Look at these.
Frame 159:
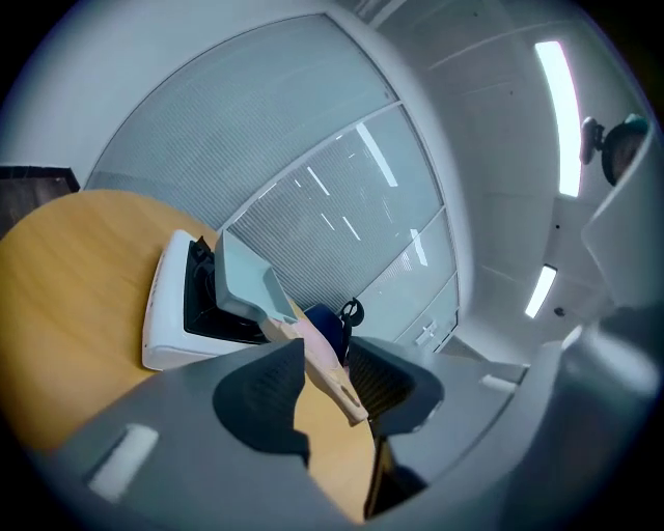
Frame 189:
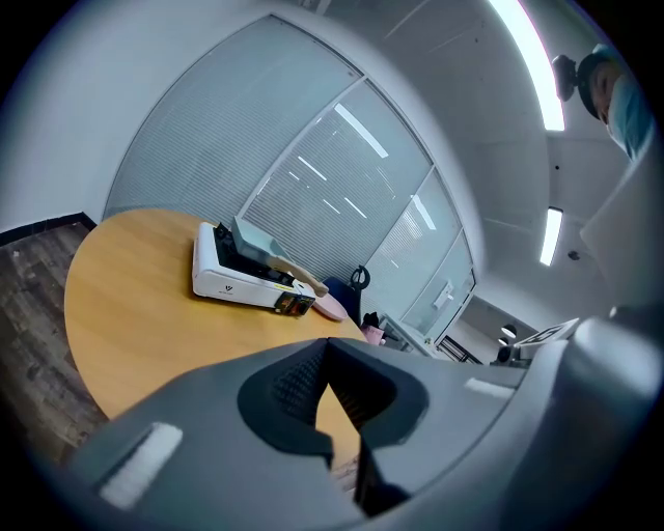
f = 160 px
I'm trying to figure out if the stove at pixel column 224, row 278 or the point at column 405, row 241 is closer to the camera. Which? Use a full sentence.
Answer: Comparing how far the stove at pixel column 224, row 278 and the point at column 405, row 241 are from the camera, the nearer is the stove at pixel column 224, row 278.
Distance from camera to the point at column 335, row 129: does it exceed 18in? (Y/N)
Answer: Y
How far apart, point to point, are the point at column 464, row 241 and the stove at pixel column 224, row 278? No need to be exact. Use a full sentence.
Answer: The point at column 464, row 241 and the stove at pixel column 224, row 278 are 108in apart.
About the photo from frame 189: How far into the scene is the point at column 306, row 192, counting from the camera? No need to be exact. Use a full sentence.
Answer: From the lens, the point at column 306, row 192 is about 40in away.
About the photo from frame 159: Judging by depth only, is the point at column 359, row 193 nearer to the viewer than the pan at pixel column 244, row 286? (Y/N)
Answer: N
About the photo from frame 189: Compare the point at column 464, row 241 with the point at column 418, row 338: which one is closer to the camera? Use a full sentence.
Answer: In the comparison between the point at column 464, row 241 and the point at column 418, row 338, the closer to the camera is the point at column 418, row 338.
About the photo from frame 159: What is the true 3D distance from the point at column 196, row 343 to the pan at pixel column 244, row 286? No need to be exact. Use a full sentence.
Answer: The pan at pixel column 244, row 286 lies at a distance from the point at column 196, row 343 of about 6in.
